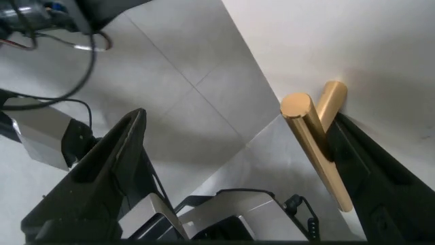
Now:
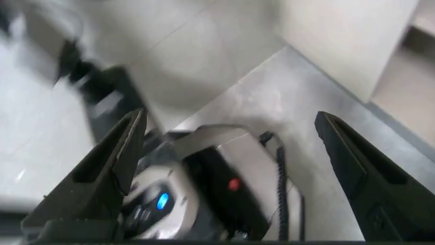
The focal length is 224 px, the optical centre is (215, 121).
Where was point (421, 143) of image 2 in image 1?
out of view
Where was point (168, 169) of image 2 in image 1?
out of view
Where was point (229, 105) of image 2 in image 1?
[256, 156]
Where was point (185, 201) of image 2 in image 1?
out of view
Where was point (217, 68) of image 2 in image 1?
[238, 120]
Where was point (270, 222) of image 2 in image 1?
out of view
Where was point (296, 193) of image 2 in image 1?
out of view
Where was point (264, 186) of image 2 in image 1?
out of view
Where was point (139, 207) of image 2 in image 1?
out of view
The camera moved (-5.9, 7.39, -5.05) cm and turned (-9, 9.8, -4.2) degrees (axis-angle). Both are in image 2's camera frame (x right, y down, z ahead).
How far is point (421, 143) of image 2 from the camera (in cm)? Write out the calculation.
In image 1: out of view, so can't triangulate
Estimated depth ~ 65.2 cm
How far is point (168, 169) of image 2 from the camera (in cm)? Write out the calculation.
In image 1: out of view, so can't triangulate
Estimated depth ~ 41.1 cm
